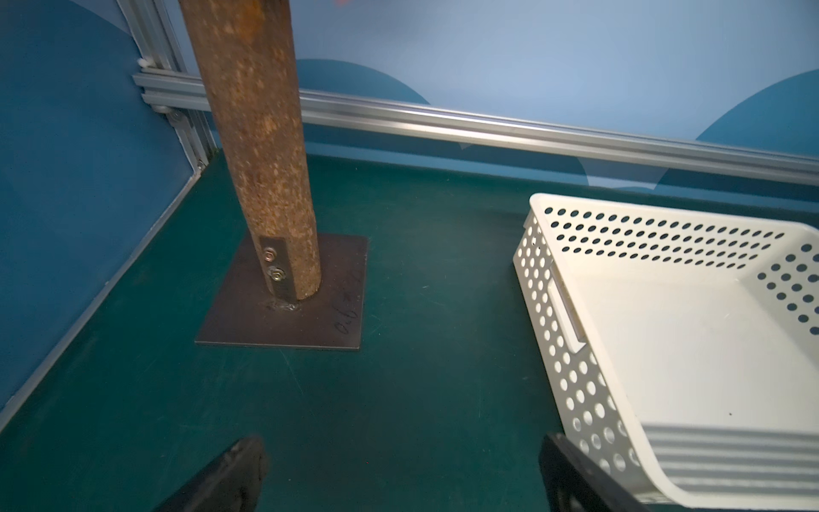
Question: Quick one: lateral offset from the jaws to the basket at [567, 354]? Don't use digits.
Answer: five inches right

Question: Is the base plate at [319, 319] located on the left relative to the gripper in this image?
Answer: yes

Question: How far forward along the gripper's pointing direction does the base plate at [319, 319] sit relative to the gripper's fingertips? Don't use digits.
Answer: six inches

